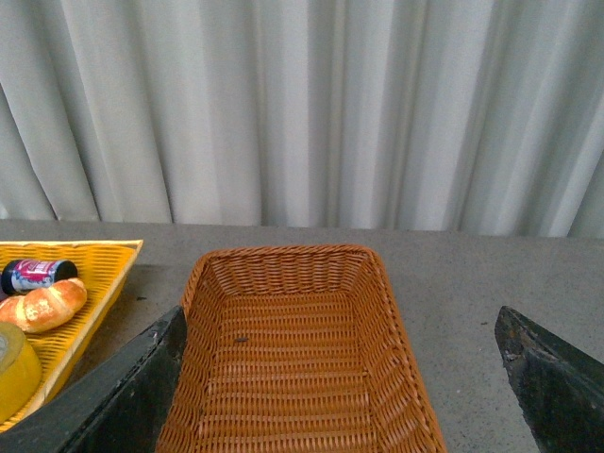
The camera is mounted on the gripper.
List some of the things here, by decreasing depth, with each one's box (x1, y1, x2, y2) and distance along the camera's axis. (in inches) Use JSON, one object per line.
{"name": "gray curtain", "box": [0, 0, 604, 237], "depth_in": 23.6}
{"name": "yellow basket", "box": [0, 241, 143, 432], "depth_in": 21.6}
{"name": "bread roll", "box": [0, 277, 87, 333], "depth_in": 17.4}
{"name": "brown basket", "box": [157, 245, 445, 453], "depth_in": 17.3}
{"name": "yellow tape roll", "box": [0, 322, 42, 423], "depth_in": 14.4}

